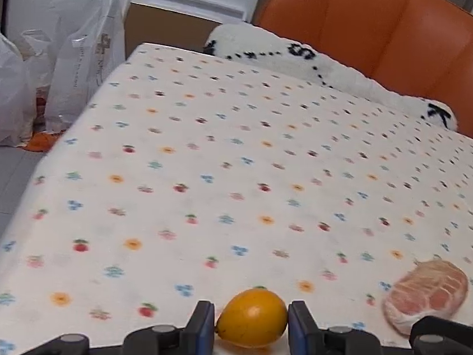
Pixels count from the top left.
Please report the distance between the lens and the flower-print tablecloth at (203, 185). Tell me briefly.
251 mm, roughly.

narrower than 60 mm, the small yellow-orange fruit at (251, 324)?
yes

